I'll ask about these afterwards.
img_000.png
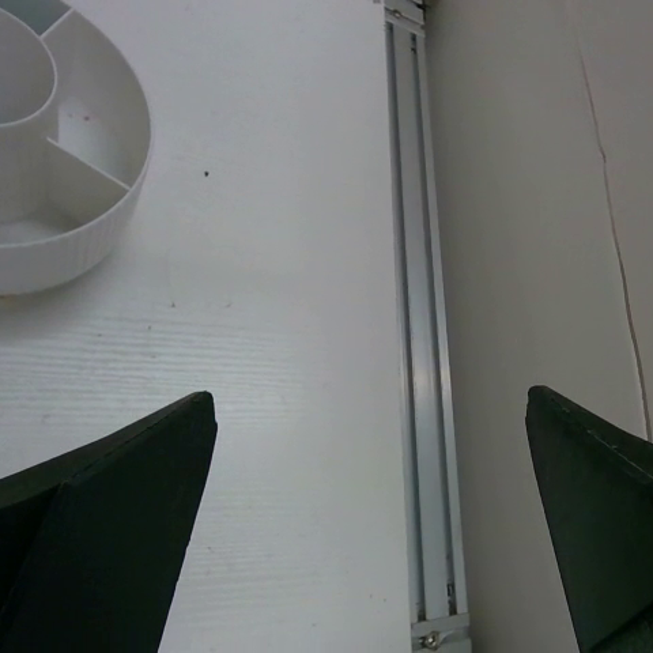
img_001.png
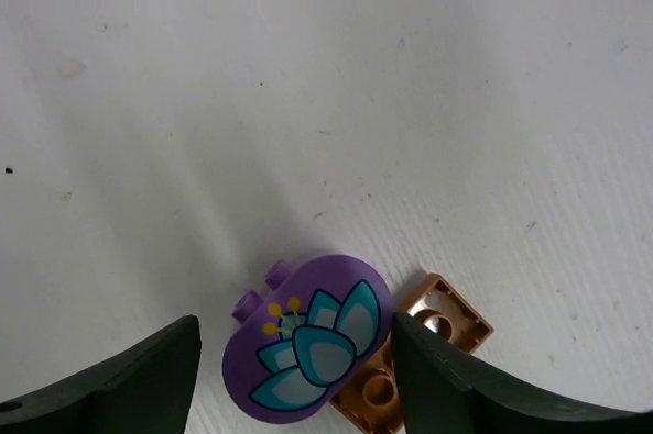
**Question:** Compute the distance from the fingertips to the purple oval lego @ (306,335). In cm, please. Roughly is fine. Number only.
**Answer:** 1

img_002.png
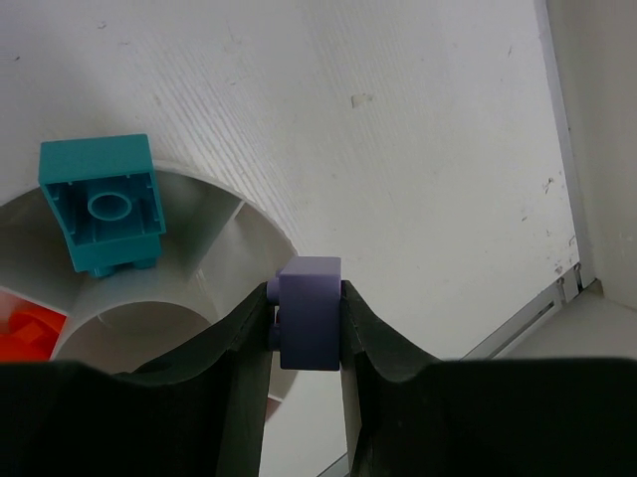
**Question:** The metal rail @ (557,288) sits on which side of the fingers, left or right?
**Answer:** right

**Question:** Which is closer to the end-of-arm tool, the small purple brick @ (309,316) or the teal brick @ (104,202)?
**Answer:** small purple brick

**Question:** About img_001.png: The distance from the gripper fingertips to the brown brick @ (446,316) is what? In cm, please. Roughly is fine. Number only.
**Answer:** 6

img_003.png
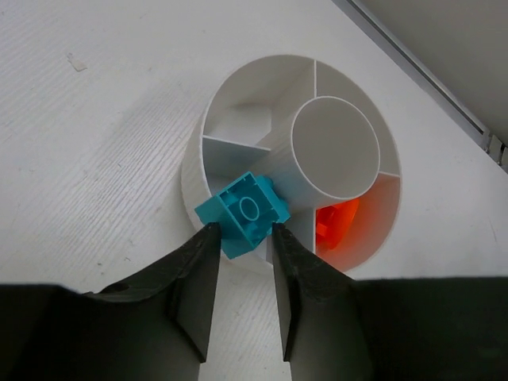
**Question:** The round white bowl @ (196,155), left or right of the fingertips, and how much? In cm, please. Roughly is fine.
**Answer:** 3 to the left

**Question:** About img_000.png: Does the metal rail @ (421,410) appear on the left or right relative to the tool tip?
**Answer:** right

